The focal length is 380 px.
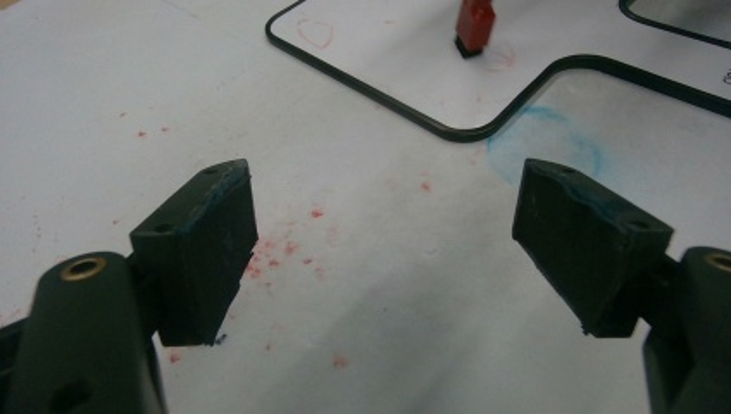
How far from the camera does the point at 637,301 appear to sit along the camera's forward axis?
0.244 feet

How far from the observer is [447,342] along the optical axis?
11.9 centimetres

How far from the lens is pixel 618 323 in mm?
77

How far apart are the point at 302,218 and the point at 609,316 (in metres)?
0.108

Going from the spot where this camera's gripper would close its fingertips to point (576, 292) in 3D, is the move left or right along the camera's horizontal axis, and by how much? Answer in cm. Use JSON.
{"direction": "right", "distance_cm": 4.3}

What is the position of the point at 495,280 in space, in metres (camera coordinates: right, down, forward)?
(0.045, 0.025, 0.128)

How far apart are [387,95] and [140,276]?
0.454ft

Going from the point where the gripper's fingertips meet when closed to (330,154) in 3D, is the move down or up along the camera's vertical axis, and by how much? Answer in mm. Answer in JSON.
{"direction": "up", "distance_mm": 19}

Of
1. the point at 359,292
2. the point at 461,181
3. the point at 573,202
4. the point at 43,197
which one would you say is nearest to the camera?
the point at 573,202

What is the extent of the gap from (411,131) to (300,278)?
0.270 ft

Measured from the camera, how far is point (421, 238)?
0.140m

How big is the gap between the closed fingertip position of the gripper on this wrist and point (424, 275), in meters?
0.041

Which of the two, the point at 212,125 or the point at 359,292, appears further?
the point at 212,125

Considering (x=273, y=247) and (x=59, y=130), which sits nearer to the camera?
(x=273, y=247)

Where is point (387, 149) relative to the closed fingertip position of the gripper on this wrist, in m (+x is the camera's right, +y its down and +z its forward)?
(0.005, -0.021, 0.059)

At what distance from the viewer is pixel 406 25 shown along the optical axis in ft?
0.696

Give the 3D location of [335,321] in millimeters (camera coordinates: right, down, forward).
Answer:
(-10, 39, 126)

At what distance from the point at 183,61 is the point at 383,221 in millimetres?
170

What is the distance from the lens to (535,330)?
0.118 m

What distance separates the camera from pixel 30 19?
27.8cm

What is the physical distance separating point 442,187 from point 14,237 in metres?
0.186

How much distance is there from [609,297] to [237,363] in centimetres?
10.8

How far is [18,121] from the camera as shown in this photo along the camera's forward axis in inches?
8.23

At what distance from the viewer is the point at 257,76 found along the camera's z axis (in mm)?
207

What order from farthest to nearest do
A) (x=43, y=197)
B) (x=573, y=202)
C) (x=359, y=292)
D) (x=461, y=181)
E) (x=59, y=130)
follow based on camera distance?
(x=59, y=130), (x=43, y=197), (x=461, y=181), (x=359, y=292), (x=573, y=202)

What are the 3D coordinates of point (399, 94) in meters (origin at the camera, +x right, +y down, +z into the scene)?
(0.016, -0.055, 0.181)

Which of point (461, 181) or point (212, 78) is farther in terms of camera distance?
point (212, 78)
